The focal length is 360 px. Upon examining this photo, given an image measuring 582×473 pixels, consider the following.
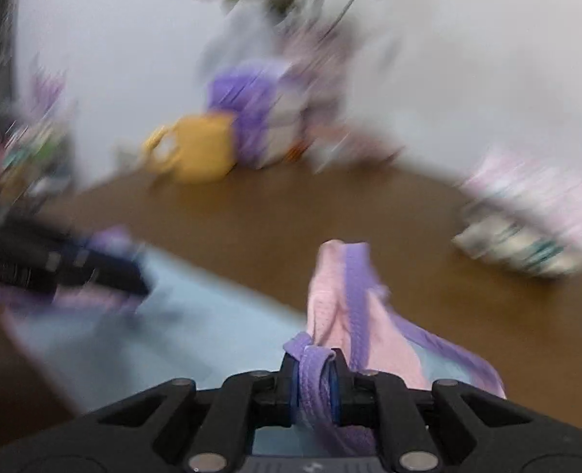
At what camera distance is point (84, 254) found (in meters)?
0.185

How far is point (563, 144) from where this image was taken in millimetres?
496

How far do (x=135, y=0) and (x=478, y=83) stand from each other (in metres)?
1.036

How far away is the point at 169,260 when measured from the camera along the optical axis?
0.337 metres

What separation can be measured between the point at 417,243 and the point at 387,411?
34.0cm

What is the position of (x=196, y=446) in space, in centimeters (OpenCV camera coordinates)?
(-1.9, 3.9, 5.9)

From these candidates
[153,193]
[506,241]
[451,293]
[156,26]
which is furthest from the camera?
[156,26]

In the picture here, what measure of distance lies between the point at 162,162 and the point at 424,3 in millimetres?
544

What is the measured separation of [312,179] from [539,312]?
367mm

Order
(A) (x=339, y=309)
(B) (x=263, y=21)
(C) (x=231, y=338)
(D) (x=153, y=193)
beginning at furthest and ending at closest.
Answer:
1. (B) (x=263, y=21)
2. (D) (x=153, y=193)
3. (C) (x=231, y=338)
4. (A) (x=339, y=309)

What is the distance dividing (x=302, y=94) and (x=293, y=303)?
46.0cm

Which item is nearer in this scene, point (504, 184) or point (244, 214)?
point (504, 184)

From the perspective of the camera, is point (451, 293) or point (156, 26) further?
point (156, 26)

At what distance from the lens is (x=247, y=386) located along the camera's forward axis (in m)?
0.088

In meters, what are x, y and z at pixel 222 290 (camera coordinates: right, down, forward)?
(-0.058, 0.045, 0.298)

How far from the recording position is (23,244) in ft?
0.503

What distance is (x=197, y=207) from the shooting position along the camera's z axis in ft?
1.458

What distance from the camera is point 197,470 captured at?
0.051 metres

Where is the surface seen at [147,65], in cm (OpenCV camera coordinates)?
(-45.5, -54.4, 98.4)

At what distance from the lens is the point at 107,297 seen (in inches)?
7.91

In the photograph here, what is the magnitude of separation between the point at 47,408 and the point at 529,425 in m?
0.261

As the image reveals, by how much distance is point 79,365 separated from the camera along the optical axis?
216mm

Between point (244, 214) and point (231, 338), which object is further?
point (244, 214)
